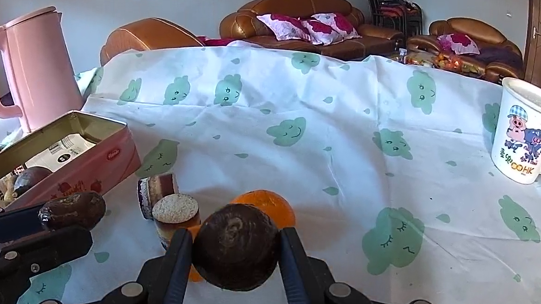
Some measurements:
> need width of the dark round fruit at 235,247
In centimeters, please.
around 3.6cm
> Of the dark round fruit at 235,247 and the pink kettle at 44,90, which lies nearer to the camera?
the dark round fruit
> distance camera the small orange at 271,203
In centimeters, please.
around 18.3cm
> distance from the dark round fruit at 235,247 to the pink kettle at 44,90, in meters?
around 0.483m
